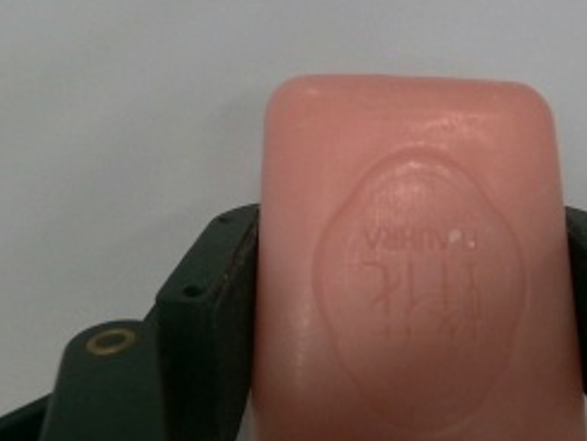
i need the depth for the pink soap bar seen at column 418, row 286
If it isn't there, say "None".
78 mm from the camera.
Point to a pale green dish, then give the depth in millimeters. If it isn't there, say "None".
None
